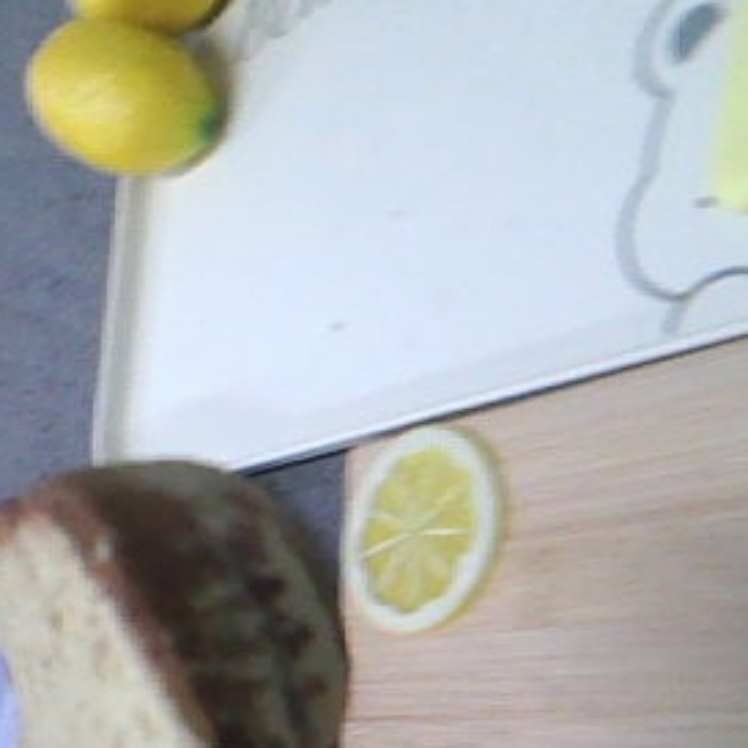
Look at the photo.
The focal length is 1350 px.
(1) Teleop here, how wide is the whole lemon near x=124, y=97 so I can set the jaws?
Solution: Close to 5.3 cm.
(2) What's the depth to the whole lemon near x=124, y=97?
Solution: Looks like 51.8 cm.
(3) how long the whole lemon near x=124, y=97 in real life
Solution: Best guess, 8.2 cm.
